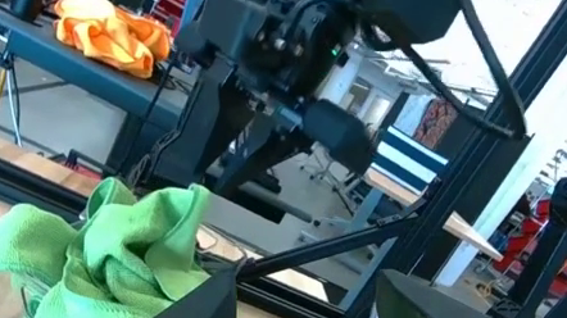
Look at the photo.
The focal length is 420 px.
[request] What is the depth gap between the gripper fingertips and the green towel at (119, 268), along the approach direction only? I need it in metres.
[reply] 0.176
[request] lateral offset of the green towel at (119, 268) from the gripper fingers? I need it in metres. Positive means left.
[reply] 0.121
